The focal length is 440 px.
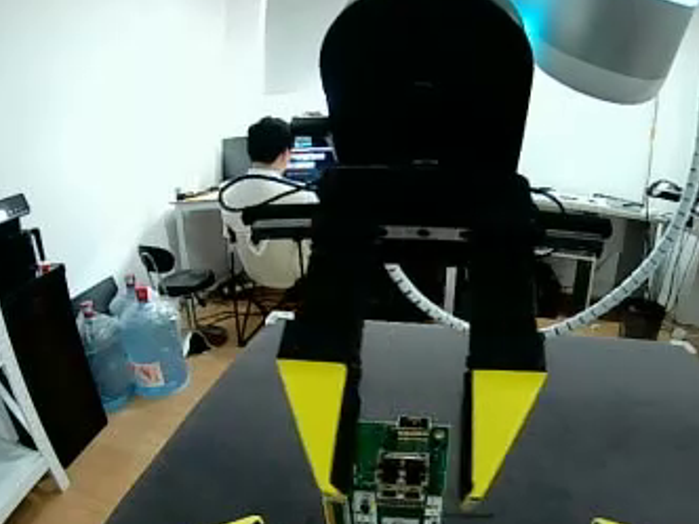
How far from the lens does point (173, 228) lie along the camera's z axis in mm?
2794

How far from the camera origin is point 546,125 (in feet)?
8.609

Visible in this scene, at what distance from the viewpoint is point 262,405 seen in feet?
1.566

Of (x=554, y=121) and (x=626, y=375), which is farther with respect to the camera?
(x=554, y=121)

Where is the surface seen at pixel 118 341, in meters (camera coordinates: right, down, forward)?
(-1.038, 0.294, 1.769)

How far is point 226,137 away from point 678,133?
3227 millimetres

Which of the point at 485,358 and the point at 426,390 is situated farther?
the point at 426,390

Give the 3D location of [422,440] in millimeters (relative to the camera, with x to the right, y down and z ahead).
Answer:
(33, 84, 195)

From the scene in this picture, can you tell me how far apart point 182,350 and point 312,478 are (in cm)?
178.0

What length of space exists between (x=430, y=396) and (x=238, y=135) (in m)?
3.133

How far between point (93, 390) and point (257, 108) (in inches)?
90.33

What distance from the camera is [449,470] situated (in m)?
0.359

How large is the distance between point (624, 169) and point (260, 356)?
111.59 inches

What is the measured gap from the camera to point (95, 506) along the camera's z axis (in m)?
1.188

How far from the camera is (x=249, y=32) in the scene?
9.880 feet

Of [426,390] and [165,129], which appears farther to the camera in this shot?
[165,129]

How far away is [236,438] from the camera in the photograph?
0.419 meters

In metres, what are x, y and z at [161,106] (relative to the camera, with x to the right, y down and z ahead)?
(-1.219, -1.044, 2.556)

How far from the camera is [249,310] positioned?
2.653 metres

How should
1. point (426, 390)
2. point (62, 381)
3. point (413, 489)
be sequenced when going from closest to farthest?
point (413, 489) → point (426, 390) → point (62, 381)

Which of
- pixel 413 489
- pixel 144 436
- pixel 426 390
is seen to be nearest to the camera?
pixel 413 489

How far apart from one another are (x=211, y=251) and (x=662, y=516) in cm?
298.2

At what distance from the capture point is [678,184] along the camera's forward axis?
240.0 centimetres
